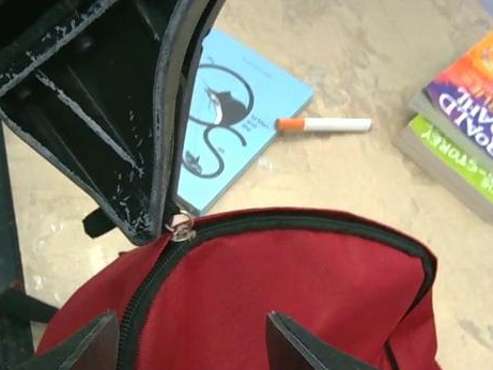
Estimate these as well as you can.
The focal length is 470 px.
Along the direction of approach, how far does the black zipper at (287, 219) lie ahead of the tips (cm)? Use a full sentence. Measured along the approach axis, the fingertips are short of the black zipper at (287, 219) by 8.0 cm.
Along the direction of approach, how far does the thin blue-edged book at (249, 94) lie ahead of the tips (cm)? Use a full sentence. Measured along the approach axis, the fingertips are short of the thin blue-edged book at (249, 94) by 37.6 cm.
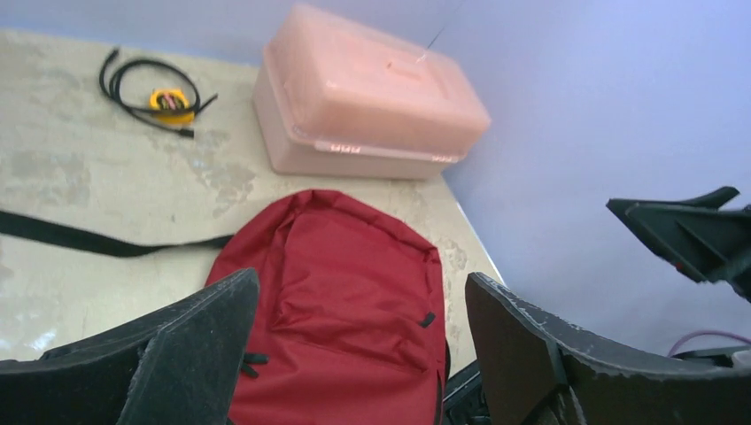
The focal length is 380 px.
Along the direction of approach, how far does the bag at (348, 332) lie ahead of the tips (cm)? Use a full sentence. Measured along the approach axis, the fingertips are short of the bag at (348, 332) by 12.4 cm.
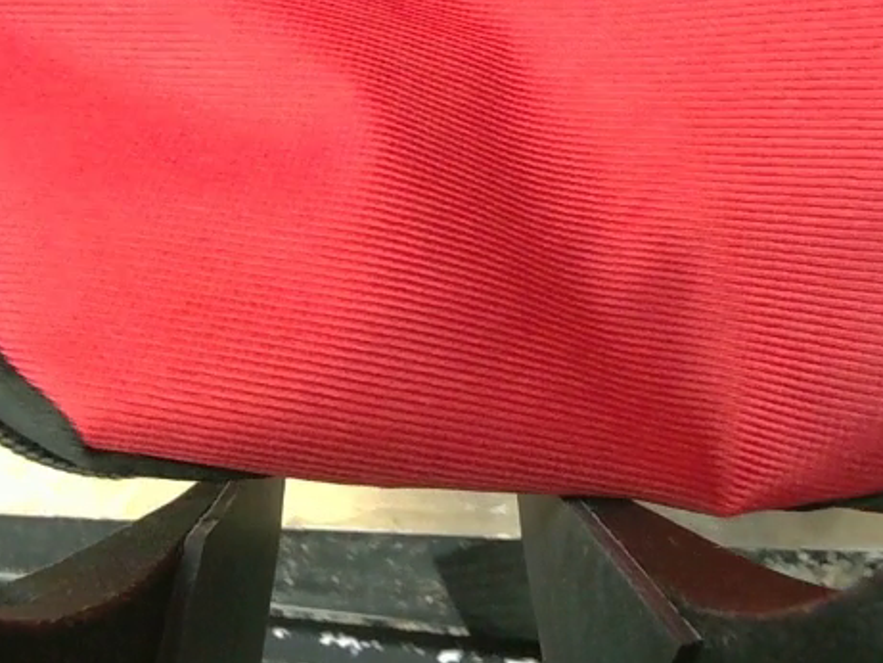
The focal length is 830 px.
Along the direction of approach, how far does the bag at (548, 138) lie ahead of the tips (cm)? Use a full sentence. Measured along the approach axis, the fingertips are short of the bag at (548, 138) by 1.4 cm.
